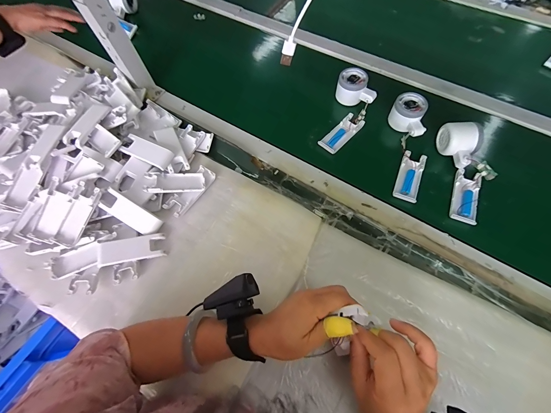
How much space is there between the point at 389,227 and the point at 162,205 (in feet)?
1.31

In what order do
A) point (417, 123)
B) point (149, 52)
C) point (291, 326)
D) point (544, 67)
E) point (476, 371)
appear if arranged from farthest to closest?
point (149, 52) > point (544, 67) > point (417, 123) > point (476, 371) > point (291, 326)

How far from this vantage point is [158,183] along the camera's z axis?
0.46m

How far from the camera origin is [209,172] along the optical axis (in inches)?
19.37

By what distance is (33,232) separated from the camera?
42.5 centimetres

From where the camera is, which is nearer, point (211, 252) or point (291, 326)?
point (291, 326)

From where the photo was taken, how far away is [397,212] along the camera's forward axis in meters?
0.45

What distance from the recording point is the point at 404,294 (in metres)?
0.40

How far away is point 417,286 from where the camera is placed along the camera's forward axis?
0.40 metres

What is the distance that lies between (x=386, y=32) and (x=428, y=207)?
1.797 feet

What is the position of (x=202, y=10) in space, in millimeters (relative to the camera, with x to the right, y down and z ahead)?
(-201, -540, 721)

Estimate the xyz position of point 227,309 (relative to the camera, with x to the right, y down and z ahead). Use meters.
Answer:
(-0.057, 0.124, 0.313)

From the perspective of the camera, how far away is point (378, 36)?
731mm

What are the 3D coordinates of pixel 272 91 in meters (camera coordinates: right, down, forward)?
(-0.009, -0.348, 0.790)

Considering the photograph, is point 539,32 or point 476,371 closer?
point 476,371

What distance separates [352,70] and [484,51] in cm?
37.7

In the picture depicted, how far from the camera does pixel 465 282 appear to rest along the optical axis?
401 mm

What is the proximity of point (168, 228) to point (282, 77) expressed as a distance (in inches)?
22.37

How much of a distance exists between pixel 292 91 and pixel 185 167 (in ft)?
1.54

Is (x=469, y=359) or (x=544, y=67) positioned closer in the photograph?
(x=469, y=359)

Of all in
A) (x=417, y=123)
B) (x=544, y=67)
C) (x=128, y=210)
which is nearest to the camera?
(x=128, y=210)

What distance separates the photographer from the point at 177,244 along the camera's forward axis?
0.45 metres

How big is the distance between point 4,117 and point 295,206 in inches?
25.20
